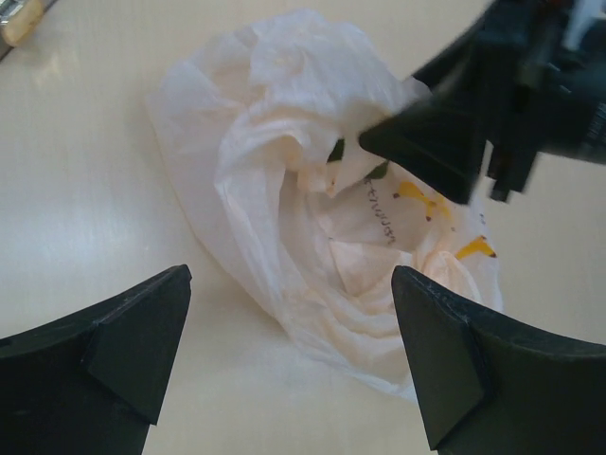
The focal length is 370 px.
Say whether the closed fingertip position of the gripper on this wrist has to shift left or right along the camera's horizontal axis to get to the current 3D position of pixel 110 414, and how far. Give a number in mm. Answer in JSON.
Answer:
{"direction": "left", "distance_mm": 42}

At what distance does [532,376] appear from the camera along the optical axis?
0.060 m

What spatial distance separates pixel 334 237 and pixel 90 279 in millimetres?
211

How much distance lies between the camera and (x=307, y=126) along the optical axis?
24.6 cm

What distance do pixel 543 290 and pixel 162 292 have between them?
20.09 inches

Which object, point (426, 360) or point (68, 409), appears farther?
point (426, 360)

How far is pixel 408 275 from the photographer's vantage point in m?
0.132

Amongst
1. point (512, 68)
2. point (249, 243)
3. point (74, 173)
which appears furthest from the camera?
point (74, 173)

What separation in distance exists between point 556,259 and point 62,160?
1.891ft

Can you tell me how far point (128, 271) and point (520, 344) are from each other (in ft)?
0.988

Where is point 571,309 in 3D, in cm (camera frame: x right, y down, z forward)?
(36.0, 10.4, 49.6)

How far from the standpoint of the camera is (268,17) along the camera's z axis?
376 mm

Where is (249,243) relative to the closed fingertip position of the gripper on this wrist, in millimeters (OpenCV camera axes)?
(-31, -9, 96)

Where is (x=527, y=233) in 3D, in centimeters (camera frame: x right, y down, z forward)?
(28.9, 0.1, 47.8)

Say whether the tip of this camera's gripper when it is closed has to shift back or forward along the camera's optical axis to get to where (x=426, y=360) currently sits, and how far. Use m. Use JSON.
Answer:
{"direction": "back", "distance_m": 0.038}

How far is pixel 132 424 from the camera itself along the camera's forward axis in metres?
0.101

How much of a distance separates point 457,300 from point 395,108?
16.3cm

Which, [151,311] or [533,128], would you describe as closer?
[151,311]

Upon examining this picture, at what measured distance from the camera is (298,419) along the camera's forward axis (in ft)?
1.133

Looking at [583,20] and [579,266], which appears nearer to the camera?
[583,20]

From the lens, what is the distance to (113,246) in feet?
0.994

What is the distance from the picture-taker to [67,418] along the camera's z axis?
7.4 centimetres

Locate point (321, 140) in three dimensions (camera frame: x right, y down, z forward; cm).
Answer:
(1.1, -6.3, 25.5)

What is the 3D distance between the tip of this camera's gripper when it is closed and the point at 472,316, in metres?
0.075

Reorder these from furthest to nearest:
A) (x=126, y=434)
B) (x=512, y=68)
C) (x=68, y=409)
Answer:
(x=512, y=68), (x=126, y=434), (x=68, y=409)

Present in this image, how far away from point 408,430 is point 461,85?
1.166 feet

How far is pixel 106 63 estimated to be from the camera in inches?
12.49
